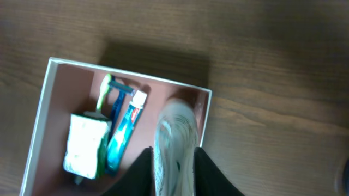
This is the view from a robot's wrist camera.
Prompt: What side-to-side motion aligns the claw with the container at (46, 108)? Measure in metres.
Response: 0.149 metres to the left

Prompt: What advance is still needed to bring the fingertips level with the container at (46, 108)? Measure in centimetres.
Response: Around 10.9 centimetres

